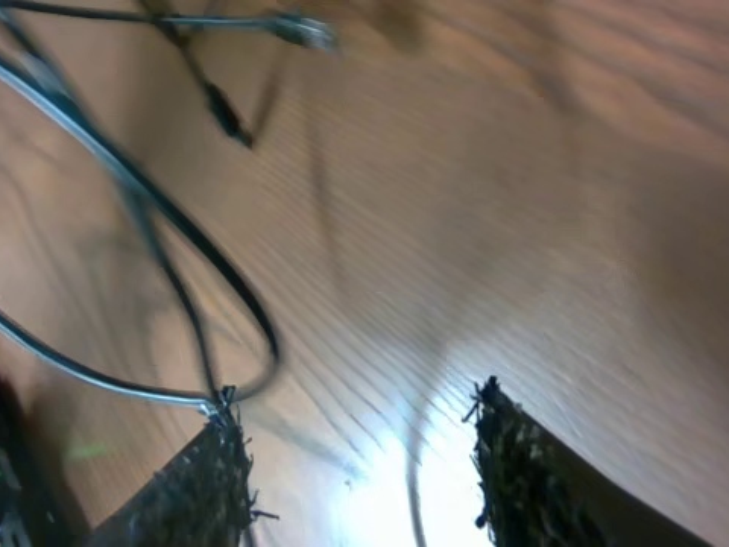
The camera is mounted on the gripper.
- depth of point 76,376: 14.6 inches
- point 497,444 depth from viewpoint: 3.2 inches
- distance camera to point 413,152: 9.4 inches
